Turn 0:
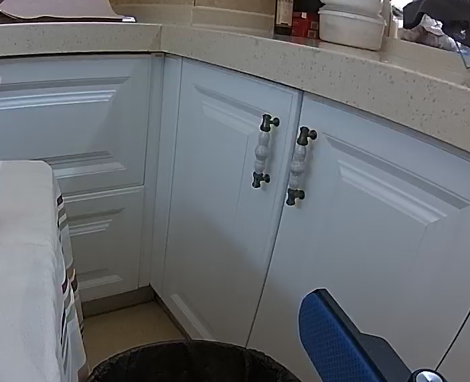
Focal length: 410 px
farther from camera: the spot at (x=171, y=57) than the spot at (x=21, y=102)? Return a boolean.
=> True
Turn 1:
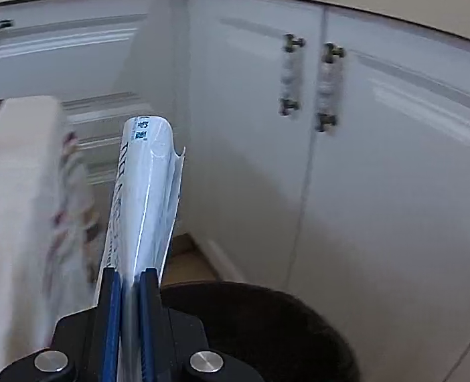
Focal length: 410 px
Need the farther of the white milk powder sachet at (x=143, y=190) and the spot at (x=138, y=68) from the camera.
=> The spot at (x=138, y=68).
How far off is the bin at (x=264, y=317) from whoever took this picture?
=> 45.6 centimeters.
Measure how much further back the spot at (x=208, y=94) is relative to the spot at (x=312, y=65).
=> 27.7 centimeters.
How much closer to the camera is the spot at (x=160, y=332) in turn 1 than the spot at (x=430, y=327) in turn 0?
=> 37.1 centimeters.
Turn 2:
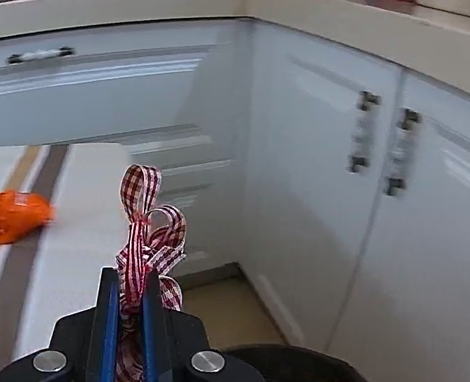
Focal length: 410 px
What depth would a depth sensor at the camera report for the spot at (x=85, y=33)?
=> 65.7 centimeters.
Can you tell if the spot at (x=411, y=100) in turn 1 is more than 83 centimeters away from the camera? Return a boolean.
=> False
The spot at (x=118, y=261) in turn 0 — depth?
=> 102.1 centimeters.
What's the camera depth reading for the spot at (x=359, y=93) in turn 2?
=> 57.4 centimeters.
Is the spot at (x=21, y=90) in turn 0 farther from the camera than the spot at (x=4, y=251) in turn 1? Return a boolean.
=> True
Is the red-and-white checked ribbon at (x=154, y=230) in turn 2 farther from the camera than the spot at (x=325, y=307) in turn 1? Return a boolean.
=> False
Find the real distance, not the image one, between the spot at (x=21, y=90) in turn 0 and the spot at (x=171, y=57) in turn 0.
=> 32.3 centimeters.
